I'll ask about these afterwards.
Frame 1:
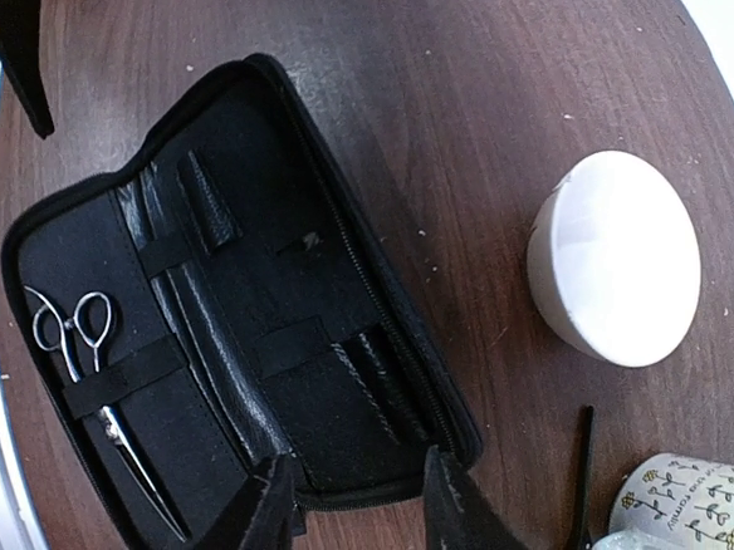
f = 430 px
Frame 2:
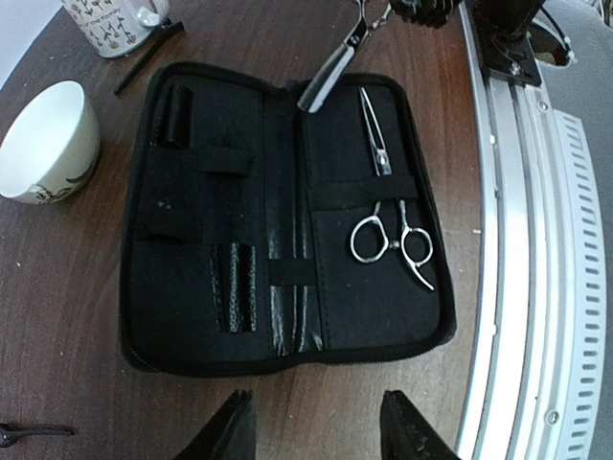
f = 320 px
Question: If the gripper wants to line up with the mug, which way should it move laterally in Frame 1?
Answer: Right

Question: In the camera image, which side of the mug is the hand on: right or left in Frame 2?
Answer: Right

